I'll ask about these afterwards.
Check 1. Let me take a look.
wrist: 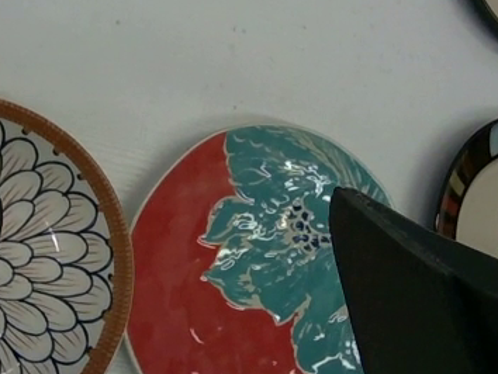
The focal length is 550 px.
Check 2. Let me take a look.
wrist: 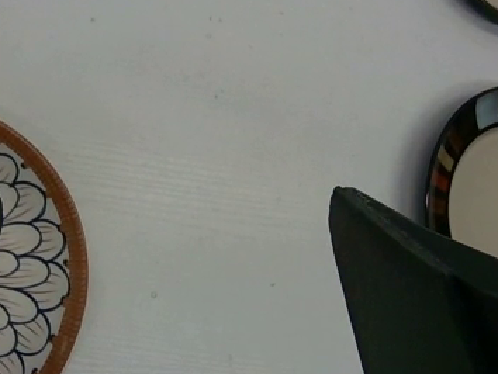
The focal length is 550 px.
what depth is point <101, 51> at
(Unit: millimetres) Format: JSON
{"estimate_mm": 349}
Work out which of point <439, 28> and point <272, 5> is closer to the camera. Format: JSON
{"estimate": "point <272, 5>"}
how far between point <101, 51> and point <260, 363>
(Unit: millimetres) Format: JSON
{"estimate_mm": 230}
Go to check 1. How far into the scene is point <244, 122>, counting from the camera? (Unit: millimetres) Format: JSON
{"estimate_mm": 391}
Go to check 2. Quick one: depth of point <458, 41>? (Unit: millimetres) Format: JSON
{"estimate_mm": 479}
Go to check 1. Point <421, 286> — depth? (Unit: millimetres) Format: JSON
{"estimate_mm": 99}
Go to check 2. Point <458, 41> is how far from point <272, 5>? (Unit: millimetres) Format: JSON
{"estimate_mm": 175}
